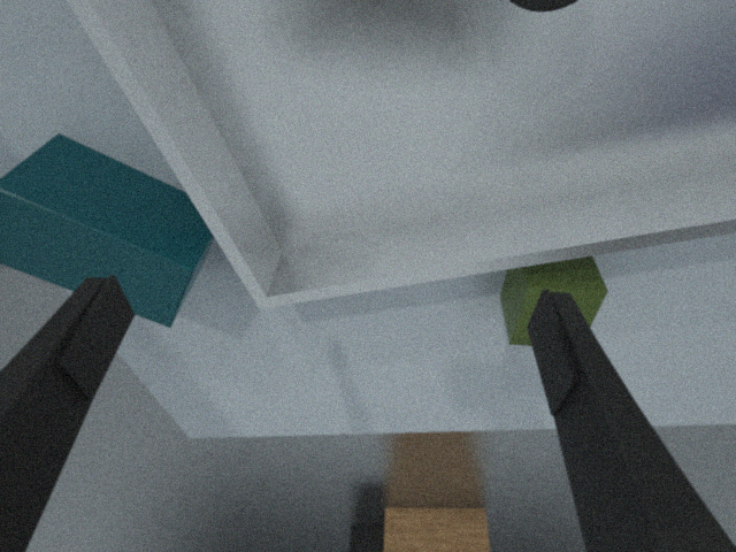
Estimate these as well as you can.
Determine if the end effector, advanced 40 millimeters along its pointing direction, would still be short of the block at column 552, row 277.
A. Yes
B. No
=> A.
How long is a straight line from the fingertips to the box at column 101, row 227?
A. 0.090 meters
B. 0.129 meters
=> B.
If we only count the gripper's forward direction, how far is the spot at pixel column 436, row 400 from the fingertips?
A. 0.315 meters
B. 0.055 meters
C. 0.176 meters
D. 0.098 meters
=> D.
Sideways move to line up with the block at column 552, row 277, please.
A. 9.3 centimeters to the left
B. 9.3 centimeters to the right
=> B.
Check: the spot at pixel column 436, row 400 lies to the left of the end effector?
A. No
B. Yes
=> A.
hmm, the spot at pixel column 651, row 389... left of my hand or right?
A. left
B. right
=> B.
